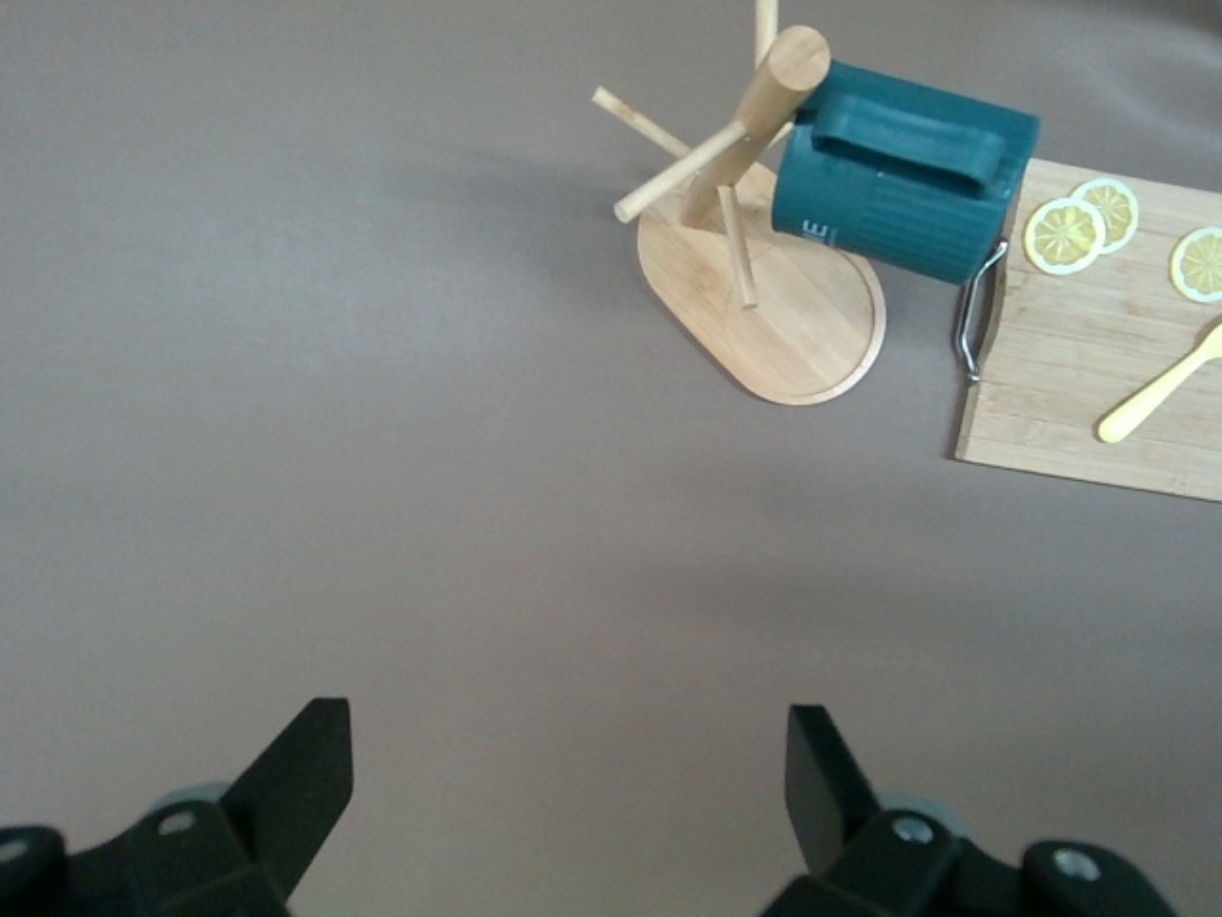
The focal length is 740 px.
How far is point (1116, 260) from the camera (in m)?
0.582
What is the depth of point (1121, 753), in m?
0.650
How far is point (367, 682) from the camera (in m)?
0.612
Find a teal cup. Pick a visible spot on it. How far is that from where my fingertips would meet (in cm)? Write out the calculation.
Where the fingertips would meet: pixel (570, 746), depth ≈ 16.4 cm
Teal cup: pixel (902, 172), depth ≈ 31.2 cm
Forward = object depth − fingertip depth = 31.2 − 16.4 = 14.8 cm
Right of the fingertips ≈ 13.1 cm
Down from the fingertips ≈ -18.7 cm
Distance = √(forward² + right² + down²) = √(14.8² + 13.1² + (-18.7)²) = 27.2 cm
